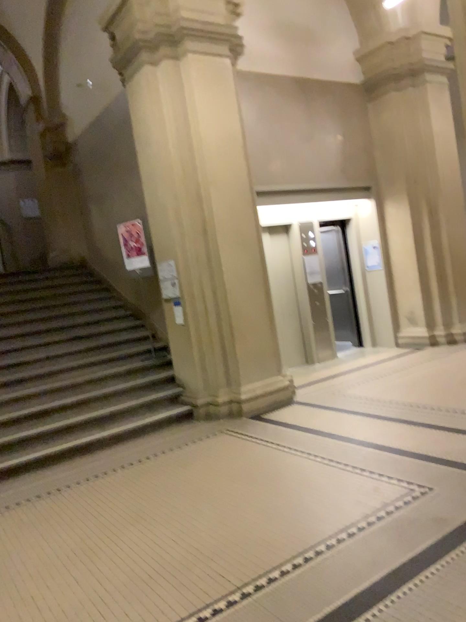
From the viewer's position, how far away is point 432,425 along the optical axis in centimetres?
441

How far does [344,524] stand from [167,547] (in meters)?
1.03

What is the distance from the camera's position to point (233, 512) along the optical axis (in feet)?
10.8

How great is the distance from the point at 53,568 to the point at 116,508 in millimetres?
748

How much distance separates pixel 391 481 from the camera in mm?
3428

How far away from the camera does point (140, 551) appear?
3.00 meters

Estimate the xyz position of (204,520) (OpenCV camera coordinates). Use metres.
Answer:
(-0.18, 1.37, 3.26)

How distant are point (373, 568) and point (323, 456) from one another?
159 centimetres

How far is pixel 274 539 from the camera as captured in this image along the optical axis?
2.89 metres

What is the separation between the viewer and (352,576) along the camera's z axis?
245 cm

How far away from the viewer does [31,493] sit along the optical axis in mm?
4230

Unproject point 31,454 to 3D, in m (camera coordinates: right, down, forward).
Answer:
(-1.85, 1.39, 4.77)

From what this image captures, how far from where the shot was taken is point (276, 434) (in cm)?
480

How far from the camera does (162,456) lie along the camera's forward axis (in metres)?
4.63

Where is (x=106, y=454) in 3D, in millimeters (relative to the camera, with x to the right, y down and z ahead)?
(-1188, 1425, 4895)
